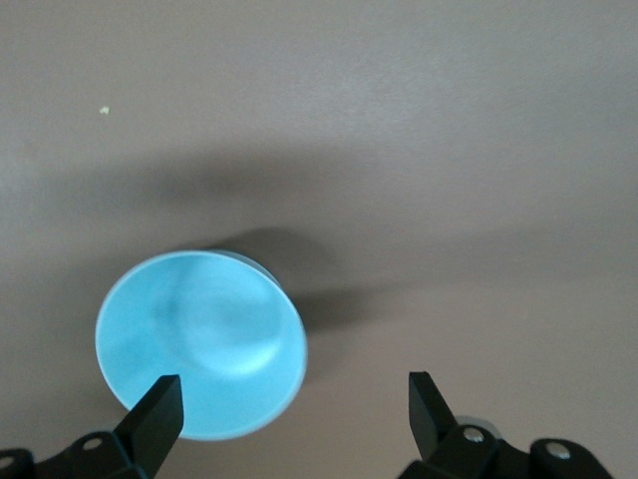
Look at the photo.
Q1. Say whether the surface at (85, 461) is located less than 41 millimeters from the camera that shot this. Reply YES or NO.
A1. NO

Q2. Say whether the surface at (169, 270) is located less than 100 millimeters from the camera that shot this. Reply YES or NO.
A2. NO

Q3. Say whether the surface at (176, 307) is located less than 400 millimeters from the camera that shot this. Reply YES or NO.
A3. YES

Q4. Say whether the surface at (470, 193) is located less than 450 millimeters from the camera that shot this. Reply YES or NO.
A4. YES

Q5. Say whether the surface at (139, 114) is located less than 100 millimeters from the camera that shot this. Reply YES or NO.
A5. NO

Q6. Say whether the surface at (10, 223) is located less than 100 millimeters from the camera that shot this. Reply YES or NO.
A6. NO

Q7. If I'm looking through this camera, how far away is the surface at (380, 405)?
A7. about 286 millimeters

